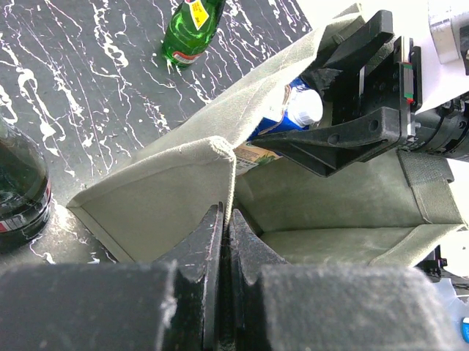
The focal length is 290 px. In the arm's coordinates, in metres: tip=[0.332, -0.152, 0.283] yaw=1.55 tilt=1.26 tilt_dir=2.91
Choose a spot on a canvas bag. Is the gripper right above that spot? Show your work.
Canvas bag: pixel (166, 191)
Going straight down, the gripper lands at: (114, 249)
Offset right in the image ≈ -0.019 m (measured parallel to the ground, though from here the point appears right of the landing spot)
Offset up in the image ≈ 0.019 m
Image right, in the arm's axes = (cos(yaw), sin(yaw)) = (cos(1.55), sin(1.55)) = (0.021, 1.000)
Image up, in the arm's axes = (-sin(yaw), cos(yaw)) = (-1.000, 0.021)
Move = offset right · image right + offset up · image up = -0.019 · (0.021, 1.000) + 0.019 · (-1.000, 0.021) = (-0.019, -0.019) m
New position = tip + move = (0.332, -0.152) + (-0.019, -0.019) = (0.313, -0.171) m
Length of the move = √((-0.019)² + (-0.019)²) = 0.027 m
Lined up (within 0.02 m)? 0.027 ≥ 0.02, so no
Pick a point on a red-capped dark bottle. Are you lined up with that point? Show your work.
Red-capped dark bottle: pixel (25, 186)
Going straight down, the gripper lands at: (114, 249)
Offset right in the image ≈ -0.092 m
Offset up in the image ≈ 0.018 m
Image right, in the arm's axes = (cos(yaw), sin(yaw)) = (cos(1.55), sin(1.55)) = (0.021, 1.000)
Image up, in the arm's axes = (-sin(yaw), cos(yaw)) = (-1.000, 0.021)
Move = offset right · image right + offset up · image up = -0.092 · (0.021, 1.000) + 0.018 · (-1.000, 0.021) = (-0.020, -0.092) m
New position = tip + move = (0.332, -0.152) + (-0.020, -0.092) = (0.312, -0.244) m
Length of the move = √((-0.020)² + (-0.092)²) = 0.094 m
Lined up (within 0.02 m)? 0.094 ≥ 0.02, so no
